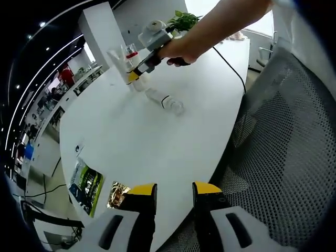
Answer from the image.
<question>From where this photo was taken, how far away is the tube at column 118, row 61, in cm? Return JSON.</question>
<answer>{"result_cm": 26.9}</answer>
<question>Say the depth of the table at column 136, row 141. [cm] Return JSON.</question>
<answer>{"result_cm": 23.0}</answer>
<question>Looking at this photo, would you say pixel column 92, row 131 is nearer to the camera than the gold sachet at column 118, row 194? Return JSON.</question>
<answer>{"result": false}</answer>
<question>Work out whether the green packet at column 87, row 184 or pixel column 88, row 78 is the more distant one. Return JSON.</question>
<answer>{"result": "pixel column 88, row 78"}</answer>
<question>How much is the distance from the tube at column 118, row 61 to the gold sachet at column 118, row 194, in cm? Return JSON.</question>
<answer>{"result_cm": 36.6}</answer>
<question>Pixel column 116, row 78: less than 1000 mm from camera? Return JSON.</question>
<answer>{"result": true}</answer>
